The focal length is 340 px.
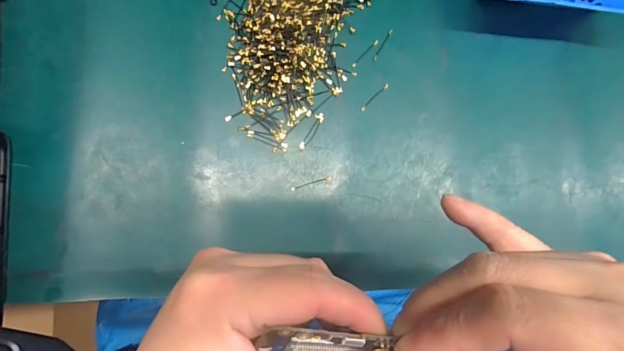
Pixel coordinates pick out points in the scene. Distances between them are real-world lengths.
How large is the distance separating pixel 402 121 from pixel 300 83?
0.252 feet

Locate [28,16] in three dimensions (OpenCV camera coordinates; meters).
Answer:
(-0.176, -0.098, 0.211)

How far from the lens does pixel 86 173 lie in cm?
21.0

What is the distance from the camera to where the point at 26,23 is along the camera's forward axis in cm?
21.0

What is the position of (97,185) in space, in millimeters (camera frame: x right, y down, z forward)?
(-132, 6, 210)

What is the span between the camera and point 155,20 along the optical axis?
8.79 inches

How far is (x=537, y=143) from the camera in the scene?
0.254 meters

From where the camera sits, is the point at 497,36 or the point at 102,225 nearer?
the point at 102,225

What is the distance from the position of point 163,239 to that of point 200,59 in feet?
0.388

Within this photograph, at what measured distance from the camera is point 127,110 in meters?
0.216

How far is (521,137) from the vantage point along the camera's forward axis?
0.254m

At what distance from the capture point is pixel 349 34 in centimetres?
23.7

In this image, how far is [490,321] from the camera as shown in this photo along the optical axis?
0.100 metres

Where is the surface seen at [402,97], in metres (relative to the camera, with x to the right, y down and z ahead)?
(0.065, -0.056, 0.243)

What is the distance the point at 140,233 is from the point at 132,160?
46 mm

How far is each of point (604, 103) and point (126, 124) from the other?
0.353 metres

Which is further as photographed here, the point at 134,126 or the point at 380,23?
the point at 380,23

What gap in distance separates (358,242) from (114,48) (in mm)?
202

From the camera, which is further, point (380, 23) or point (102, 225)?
point (380, 23)

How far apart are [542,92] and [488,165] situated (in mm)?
77

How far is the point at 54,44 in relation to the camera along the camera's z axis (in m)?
0.211
